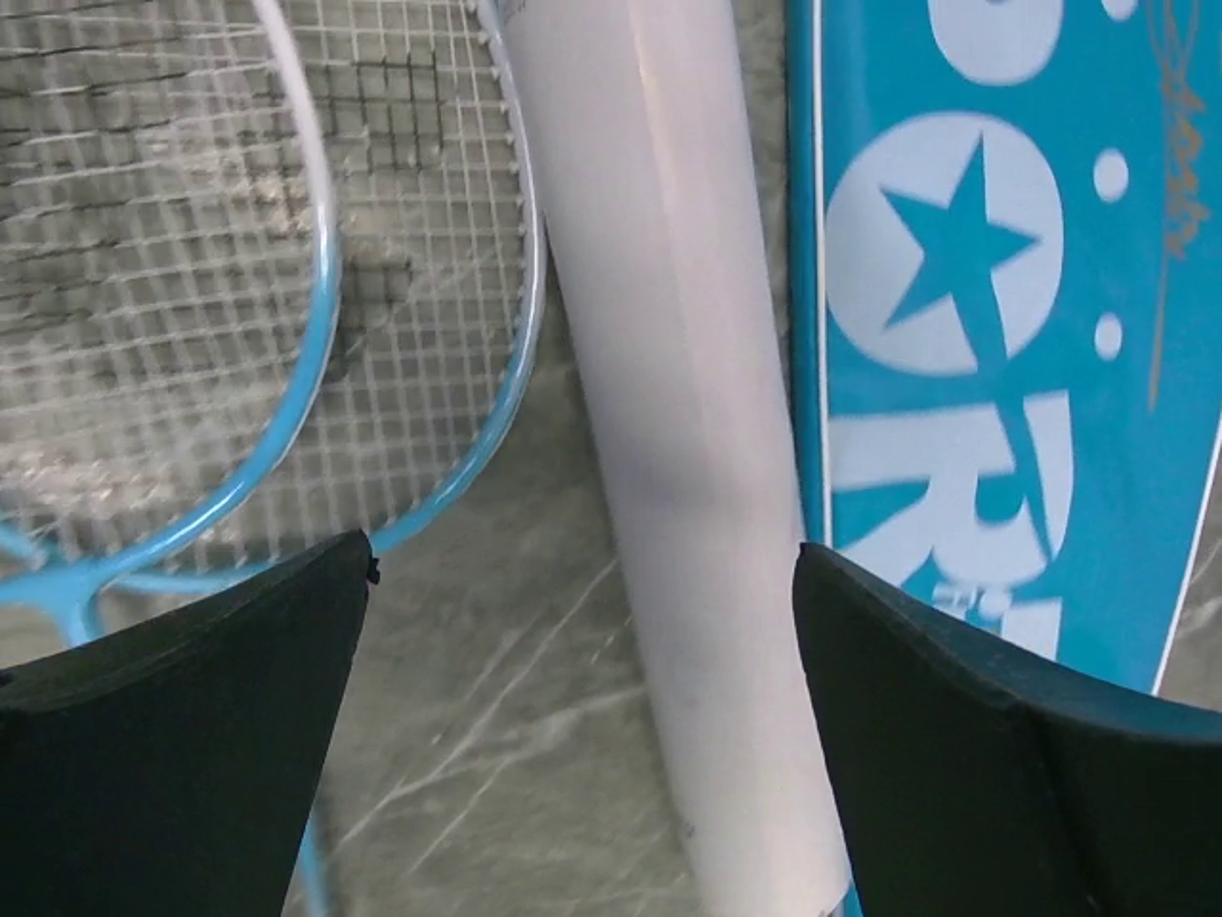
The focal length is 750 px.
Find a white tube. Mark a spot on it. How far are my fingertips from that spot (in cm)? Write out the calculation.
Where the fingertips would meet: at (578, 552), depth ≈ 14.9 cm
White tube: at (659, 383), depth ≈ 21.7 cm
Forward = object depth − fingertip depth = 21.7 − 14.9 = 6.8 cm
Right of the fingertips ≈ 2.1 cm
Down from the fingertips ≈ -4.1 cm
Total distance = √(forward² + right² + down²) = √(6.8² + 2.1² + (-4.1)²) = 8.2 cm
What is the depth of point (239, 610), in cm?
10.0
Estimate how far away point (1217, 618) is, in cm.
42.5
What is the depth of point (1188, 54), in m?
0.29
